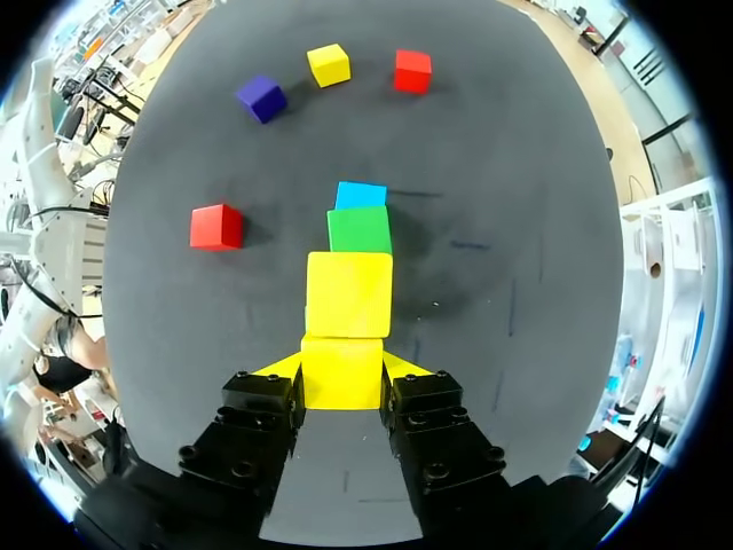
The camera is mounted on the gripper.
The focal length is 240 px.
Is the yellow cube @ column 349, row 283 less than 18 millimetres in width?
No.
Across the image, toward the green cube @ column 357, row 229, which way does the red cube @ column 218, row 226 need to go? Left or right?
Right.
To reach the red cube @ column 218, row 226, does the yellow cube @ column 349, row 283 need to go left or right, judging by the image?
Left.
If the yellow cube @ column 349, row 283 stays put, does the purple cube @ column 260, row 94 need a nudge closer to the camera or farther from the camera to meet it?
Closer.
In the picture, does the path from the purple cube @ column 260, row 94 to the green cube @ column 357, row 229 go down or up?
Down.
